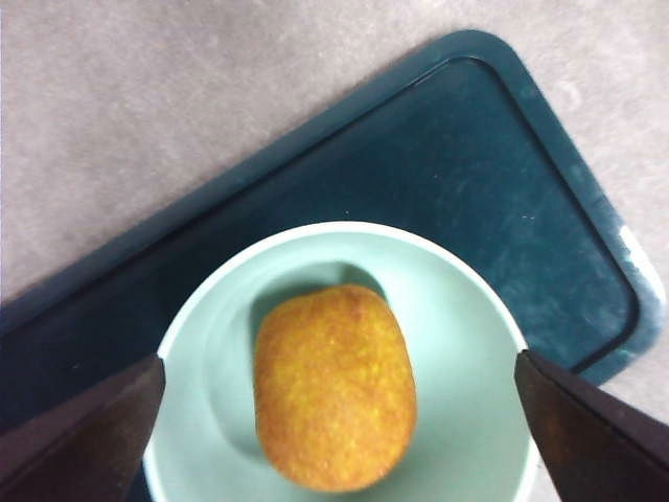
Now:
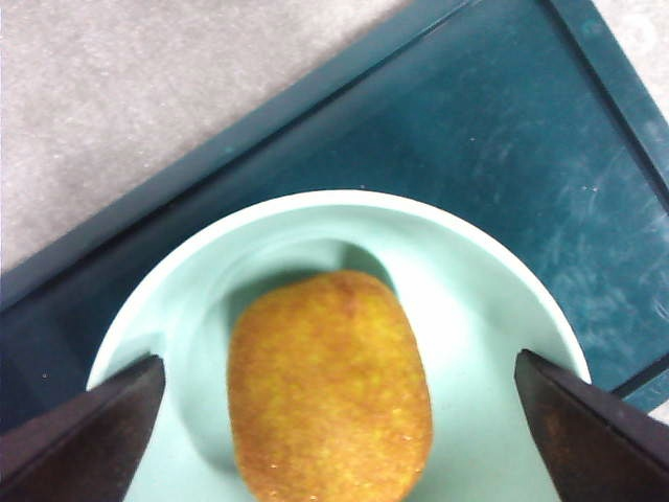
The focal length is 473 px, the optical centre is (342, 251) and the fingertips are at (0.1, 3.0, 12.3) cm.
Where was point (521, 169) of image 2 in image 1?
[474, 201]
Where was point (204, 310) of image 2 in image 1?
[232, 315]
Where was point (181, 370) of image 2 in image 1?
[213, 362]
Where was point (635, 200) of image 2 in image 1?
[565, 227]
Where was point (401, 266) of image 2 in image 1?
[391, 280]
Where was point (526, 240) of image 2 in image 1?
[478, 257]
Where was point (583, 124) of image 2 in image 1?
[523, 167]
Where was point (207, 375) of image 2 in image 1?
[233, 366]
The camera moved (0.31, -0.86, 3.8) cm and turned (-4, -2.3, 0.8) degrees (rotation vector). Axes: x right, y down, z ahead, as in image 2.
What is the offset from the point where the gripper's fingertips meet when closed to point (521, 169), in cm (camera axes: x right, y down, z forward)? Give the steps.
In image 1: (474, 201)
Lens distortion: small
Corrected for the turn = (474, 201) rotated by (4, 2.3, -0.8) degrees = (495, 164)
Parallax in x = 495 - 521 = -26 px
Pixels from centre = 495 - 342 = 153 px
Depth = (focal length × move right - pixels from centre × move ahead) / parallax = (473 × 0.31 - 153 × 3.8) / (-26) = (146.63 - 581.4) / (-26) = -434.77 / (-26) = 16.7 cm
Right of the camera = (x - centre x) × depth / focal length = (521 - 342) × 16.7 / 473 = 6.3 cm
Down from the camera = (y - centre y) × depth / focal length = (169 - 251) × 16.7 / 473 = -2.9 cm
From the fingertips = (right, down, depth) - fingertips = (6.3, -2.9, 16.7) - (0.1, 3.0, 12.3) = (6.2, -5.9, 4.4) cm
Is that point where the fingertips would close? no
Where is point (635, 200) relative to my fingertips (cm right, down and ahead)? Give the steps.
In image 1: (565, 227)
Lens distortion: small
Corrected for the turn = (565, 227) rotated by (4, 2.3, -0.8) degrees = (590, 190)
Parallax in x = 590 - 635 = -45 px
Pixels from centre = 590 - 342 = 248 px
Depth = (focal length × move right - pixels from centre × move ahead) / parallax = (473 × 0.31 - 248 × 3.8) / (-45) = (146.63 - 942.4) / (-45) = -795.77 / (-45) = 17.7 cm
Right of the camera ≈ 10.8 cm
Down from the camera ≈ -1.9 cm
From the fingertips = (right, down, depth) - fingertips = (10.8, -1.9, 17.7) - (0.1, 3.0, 12.3) = (10.7, -4.9, 5.4) cm
Is that point where the fingertips would close? no
